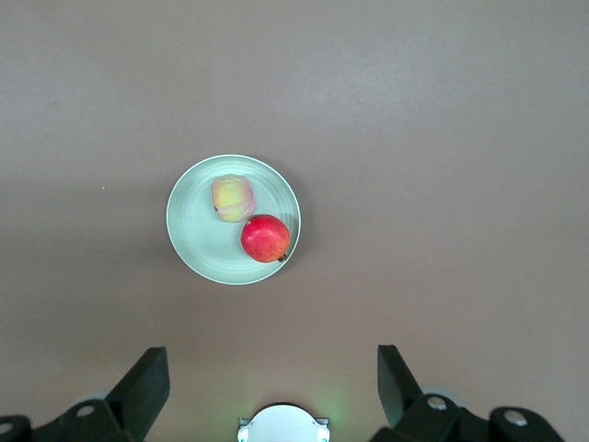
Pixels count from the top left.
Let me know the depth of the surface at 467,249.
25 inches
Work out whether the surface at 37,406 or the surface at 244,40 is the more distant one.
The surface at 37,406
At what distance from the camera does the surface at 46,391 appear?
28 inches
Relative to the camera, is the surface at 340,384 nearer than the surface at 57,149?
No
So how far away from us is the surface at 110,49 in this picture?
22 inches
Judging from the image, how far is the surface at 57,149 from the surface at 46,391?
20 inches
